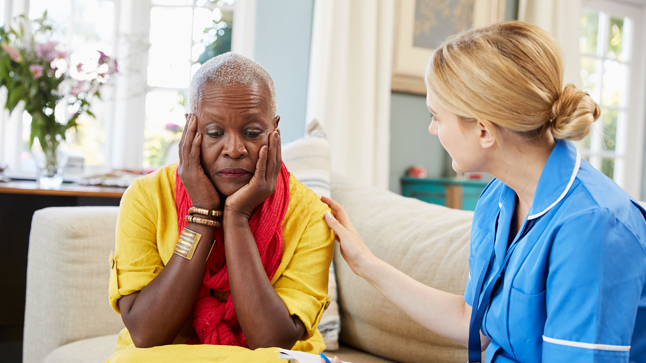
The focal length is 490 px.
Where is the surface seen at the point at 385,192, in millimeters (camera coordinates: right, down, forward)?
(230, 40, 1812)

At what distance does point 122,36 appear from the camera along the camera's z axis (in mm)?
2969

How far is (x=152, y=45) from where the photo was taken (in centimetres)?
314

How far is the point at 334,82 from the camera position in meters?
3.08

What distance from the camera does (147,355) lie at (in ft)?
3.00

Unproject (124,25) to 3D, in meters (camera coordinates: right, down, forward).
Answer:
(-1.25, -0.98, 3.08)

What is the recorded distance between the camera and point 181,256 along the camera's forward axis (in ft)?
3.28

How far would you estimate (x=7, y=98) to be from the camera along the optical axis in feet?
7.10

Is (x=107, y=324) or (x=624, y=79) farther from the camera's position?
(x=624, y=79)

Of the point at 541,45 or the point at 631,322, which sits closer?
the point at 631,322

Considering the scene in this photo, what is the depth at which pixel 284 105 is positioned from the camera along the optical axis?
123 inches

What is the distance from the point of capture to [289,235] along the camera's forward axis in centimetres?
114

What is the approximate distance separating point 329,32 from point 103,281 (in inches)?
81.6

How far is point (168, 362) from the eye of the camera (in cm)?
91

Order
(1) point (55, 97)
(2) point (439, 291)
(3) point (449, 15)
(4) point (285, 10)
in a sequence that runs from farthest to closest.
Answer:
1. (3) point (449, 15)
2. (4) point (285, 10)
3. (1) point (55, 97)
4. (2) point (439, 291)

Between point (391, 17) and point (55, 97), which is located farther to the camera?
point (391, 17)

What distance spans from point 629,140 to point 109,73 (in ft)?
15.9

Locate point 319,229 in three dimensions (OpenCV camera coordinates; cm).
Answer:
(-1, 11, 117)

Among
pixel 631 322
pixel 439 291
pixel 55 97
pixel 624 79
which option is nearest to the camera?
pixel 631 322

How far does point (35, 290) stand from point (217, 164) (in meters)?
0.82

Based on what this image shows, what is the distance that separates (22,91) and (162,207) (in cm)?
152

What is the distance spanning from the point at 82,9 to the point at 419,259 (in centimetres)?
271

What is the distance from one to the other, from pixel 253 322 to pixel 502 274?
517mm
